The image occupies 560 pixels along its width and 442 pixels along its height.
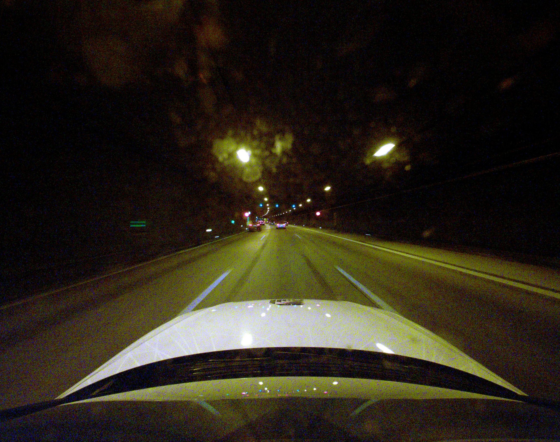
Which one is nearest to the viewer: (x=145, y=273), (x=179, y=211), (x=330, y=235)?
(x=145, y=273)

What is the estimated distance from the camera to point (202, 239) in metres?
17.0

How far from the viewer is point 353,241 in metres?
15.3

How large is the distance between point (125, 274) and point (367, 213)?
69.4 ft

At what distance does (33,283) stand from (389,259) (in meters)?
10.4

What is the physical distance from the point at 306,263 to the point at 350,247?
16.7 feet

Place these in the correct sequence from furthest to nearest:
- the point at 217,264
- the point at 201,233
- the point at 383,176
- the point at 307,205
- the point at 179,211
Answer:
the point at 307,205 > the point at 201,233 > the point at 383,176 > the point at 179,211 > the point at 217,264

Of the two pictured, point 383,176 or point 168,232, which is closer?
point 168,232

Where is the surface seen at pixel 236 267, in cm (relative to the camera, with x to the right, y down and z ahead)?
(-158, 156, 699)

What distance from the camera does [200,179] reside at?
17.2 m

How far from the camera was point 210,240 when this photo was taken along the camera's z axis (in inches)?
694

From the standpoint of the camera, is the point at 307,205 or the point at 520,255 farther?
the point at 307,205

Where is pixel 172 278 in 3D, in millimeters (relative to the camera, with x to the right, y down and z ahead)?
(-2994, 1571, 5647)

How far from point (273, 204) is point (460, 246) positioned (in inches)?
1393

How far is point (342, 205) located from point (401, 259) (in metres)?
23.2

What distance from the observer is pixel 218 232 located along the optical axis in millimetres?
23444

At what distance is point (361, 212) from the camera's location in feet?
77.7

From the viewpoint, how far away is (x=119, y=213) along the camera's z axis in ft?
29.1

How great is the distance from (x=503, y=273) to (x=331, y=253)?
564 cm

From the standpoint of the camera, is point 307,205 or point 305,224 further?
point 305,224

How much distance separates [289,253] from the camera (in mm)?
9988

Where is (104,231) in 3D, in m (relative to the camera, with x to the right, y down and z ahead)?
(-7.00, 0.46, 8.16)

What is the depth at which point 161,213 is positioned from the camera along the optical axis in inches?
475
